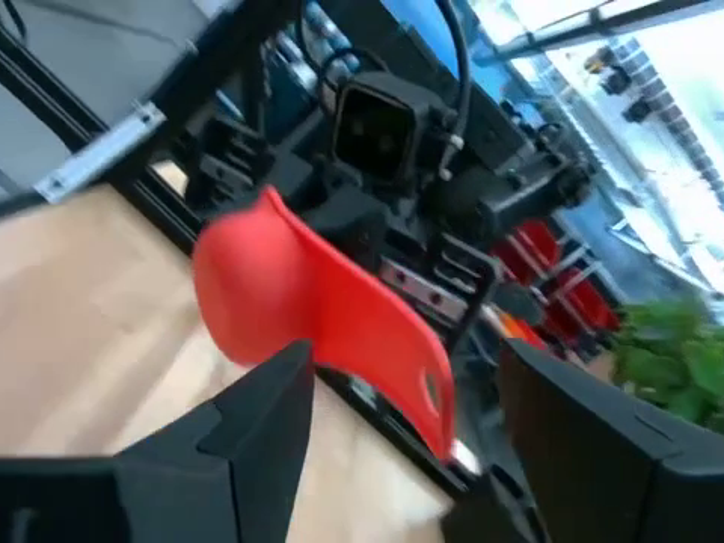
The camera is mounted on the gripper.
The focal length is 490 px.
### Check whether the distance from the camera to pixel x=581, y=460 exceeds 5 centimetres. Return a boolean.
True

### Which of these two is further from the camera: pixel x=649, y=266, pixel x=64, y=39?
Pixel x=649, y=266

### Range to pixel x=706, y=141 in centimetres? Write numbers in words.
Three hundred seventy-two centimetres

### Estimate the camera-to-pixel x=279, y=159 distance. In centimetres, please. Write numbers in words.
Twenty-three centimetres

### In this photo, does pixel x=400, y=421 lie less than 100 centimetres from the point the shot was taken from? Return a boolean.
True

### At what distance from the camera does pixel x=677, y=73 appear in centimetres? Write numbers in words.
Three hundred fifty-seven centimetres

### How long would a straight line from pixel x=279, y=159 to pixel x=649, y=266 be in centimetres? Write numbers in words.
Four hundred ninety-one centimetres

